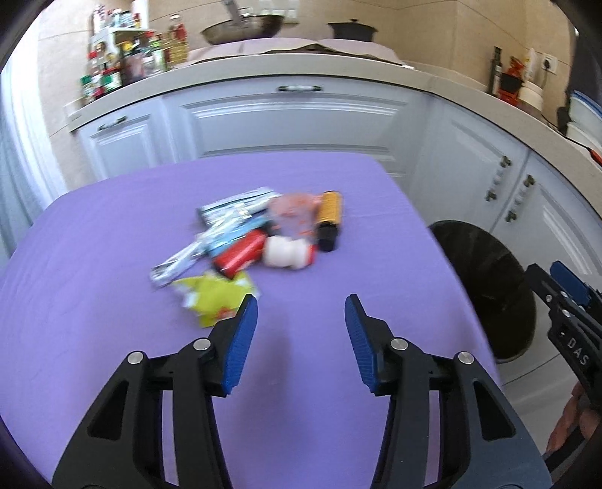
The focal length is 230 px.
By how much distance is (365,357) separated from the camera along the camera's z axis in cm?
8.0

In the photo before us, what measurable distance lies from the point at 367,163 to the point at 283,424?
35.6 cm

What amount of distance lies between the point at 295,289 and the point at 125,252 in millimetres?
197

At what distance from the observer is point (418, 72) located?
469 millimetres

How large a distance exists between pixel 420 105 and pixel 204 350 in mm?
785

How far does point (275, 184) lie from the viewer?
0.970 feet

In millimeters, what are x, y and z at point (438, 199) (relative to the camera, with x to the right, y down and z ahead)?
(418, -136, 618)

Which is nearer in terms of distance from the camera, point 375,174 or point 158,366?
point 158,366

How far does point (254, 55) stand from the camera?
1.409ft

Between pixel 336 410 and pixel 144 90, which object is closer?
pixel 336 410

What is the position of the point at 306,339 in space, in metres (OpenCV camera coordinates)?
(0.003, 0.067, 0.154)

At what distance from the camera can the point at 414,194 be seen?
756 mm

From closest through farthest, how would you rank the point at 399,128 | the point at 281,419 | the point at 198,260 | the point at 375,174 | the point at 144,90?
1. the point at 281,419
2. the point at 198,260
3. the point at 375,174
4. the point at 144,90
5. the point at 399,128

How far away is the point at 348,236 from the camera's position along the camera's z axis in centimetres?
22.8

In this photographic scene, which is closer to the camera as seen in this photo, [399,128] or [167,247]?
[167,247]

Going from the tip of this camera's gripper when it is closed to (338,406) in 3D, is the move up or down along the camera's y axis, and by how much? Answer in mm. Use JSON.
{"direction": "down", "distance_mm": 68}

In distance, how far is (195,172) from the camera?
12.80 inches

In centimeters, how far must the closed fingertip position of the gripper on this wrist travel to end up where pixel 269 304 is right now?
5.2

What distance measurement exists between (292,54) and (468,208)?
1.959ft

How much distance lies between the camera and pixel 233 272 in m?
0.176

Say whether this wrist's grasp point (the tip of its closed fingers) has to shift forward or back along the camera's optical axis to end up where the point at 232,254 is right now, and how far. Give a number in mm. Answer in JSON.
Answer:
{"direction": "forward", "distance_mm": 52}

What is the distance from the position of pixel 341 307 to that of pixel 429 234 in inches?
5.57

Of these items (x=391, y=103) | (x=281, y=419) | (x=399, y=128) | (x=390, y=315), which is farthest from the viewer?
(x=399, y=128)

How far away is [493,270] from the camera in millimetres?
342

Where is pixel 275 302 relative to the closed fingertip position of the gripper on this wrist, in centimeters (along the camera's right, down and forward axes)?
(-2.0, 1.1, 4.5)

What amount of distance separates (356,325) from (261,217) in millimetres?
168

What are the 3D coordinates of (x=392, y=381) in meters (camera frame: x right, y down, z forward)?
(0.030, 0.046, 0.064)
